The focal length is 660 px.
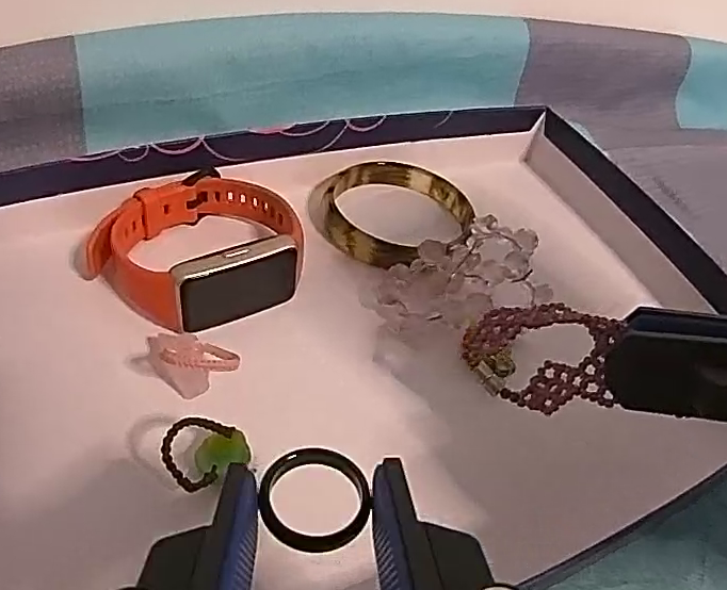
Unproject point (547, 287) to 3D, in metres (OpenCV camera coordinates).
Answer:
(0.072, -0.003, 0.251)

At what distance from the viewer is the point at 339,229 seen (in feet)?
0.795

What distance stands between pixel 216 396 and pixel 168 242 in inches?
2.84

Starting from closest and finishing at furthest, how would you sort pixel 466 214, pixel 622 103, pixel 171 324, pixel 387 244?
pixel 171 324 → pixel 387 244 → pixel 466 214 → pixel 622 103

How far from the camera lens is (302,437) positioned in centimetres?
18.4

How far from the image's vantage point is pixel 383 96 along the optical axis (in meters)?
0.340

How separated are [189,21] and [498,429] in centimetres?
22.9

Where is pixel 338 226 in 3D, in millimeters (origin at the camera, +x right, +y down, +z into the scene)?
(-9, -26, 242)

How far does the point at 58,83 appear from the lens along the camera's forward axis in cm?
25.8

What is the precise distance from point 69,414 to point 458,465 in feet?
0.376

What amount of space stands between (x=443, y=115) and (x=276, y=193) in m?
0.083

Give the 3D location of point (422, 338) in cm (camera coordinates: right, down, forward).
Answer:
(2.0, 1.4, 21.9)

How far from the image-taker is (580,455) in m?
0.195

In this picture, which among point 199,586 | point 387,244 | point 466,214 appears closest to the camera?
point 199,586

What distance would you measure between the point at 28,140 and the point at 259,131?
0.116 metres

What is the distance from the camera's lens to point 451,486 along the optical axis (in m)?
0.181

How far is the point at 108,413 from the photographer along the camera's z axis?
0.177 m

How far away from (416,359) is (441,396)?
0.016m

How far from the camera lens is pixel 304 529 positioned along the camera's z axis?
125 mm

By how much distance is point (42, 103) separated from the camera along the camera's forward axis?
26.0cm

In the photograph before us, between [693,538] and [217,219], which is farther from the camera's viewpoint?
[217,219]

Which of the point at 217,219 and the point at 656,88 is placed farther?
the point at 656,88

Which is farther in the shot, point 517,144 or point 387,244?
point 517,144
